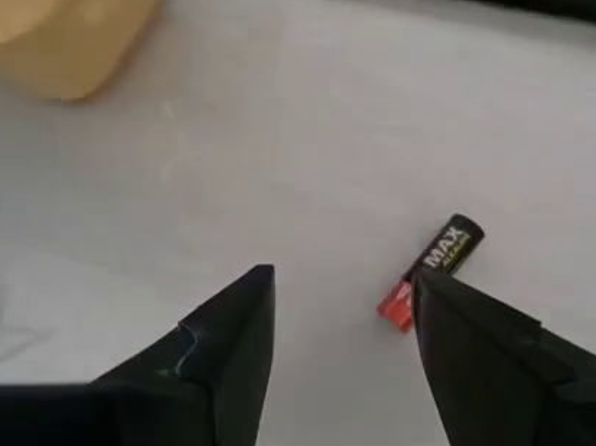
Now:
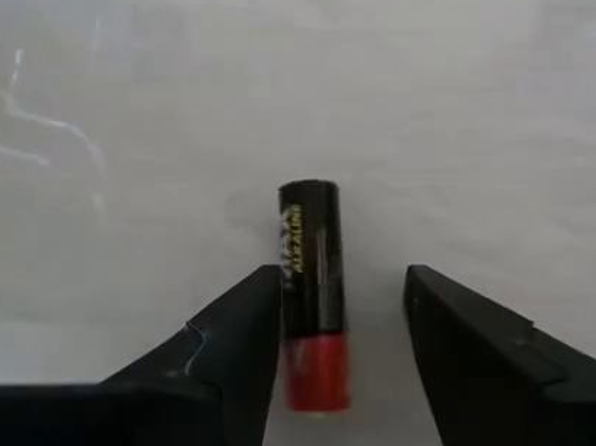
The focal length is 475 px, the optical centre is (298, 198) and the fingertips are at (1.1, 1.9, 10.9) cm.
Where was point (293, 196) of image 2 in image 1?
[462, 224]
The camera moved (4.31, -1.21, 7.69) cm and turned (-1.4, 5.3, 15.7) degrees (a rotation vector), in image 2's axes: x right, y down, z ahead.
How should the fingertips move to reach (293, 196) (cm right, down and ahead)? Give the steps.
Same point in image 1: (462, 224)
Lens distortion: small
Without the rotation = (462, 224) rotated by (1.4, -5.3, -15.7) degrees = (414, 174)
Disparity in x = 414 − 293 = 121 px
Pixels from centre = 414 − 298 = 116 px
Depth = (focal length × move right − pixels from centre × move ahead) ÷ disparity = (475 × 4.31 − 116 × 7.69) ÷ 121 = (2047.25 − 892.04) ÷ 121 = 1155.21 ÷ 121 = 9.5 cm
Right of the camera = (x − centre x) × depth ÷ focal length = (293 − 298) × 9.5 ÷ 475 = -0.1 cm
Down from the camera = (y − centre y) × depth ÷ focal length = (196 − 198) × 9.5 ÷ 475 = 0.0 cm
Offset = (right, down, depth) − fingertips = (-0.1, 0.0, 9.5) − (1.1, 1.9, 10.9) = (-1.2, -1.9, -1.4) cm
If I closed now, would that point be between the fingertips? no
